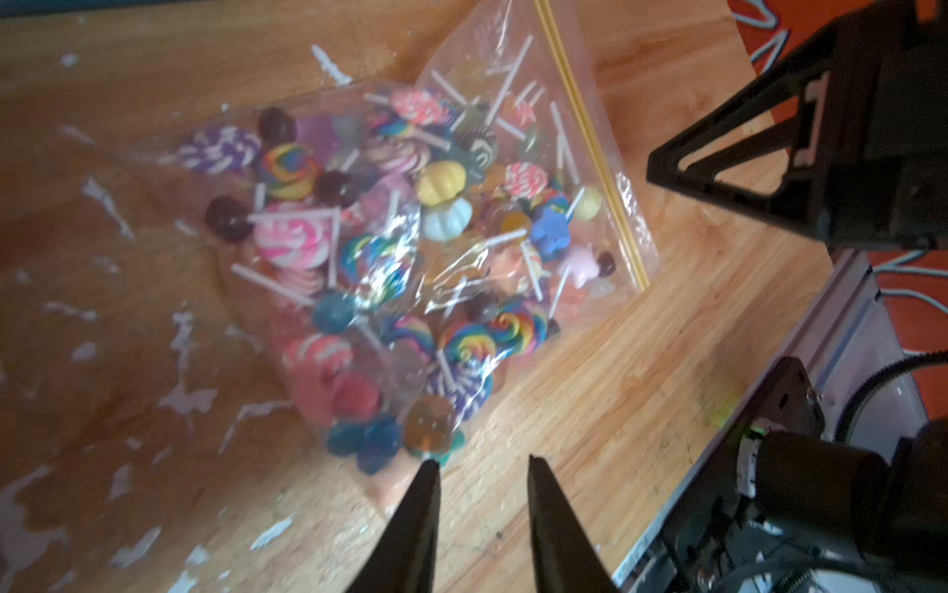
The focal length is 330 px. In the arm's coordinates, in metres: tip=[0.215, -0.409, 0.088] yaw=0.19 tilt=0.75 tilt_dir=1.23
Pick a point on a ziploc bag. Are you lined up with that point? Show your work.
Ziploc bag: pixel (518, 62)
Going straight down, the gripper lands at: (436, 438)
Error right in the image ≈ 0.042 m
Error up in the image ≈ 0.173 m
Image right, in the arm's axes = (cos(yaw), sin(yaw)) = (cos(0.19), sin(0.19)) = (0.982, 0.189)
Image up, in the arm's axes = (-sin(yaw), cos(yaw)) = (-0.189, 0.982)
Move = error right · image right + error up · image up = 0.042 · (0.982, 0.189) + 0.173 · (-0.189, 0.982) = (0.009, 0.178) m
Goal = tip + move = (0.215, -0.409) + (0.009, 0.178) = (0.224, -0.231) m
Length of the move = √(0.009² + 0.178²) = 0.178 m
Lined up (within 0.02 m)? 0.178 ≥ 0.02, so no
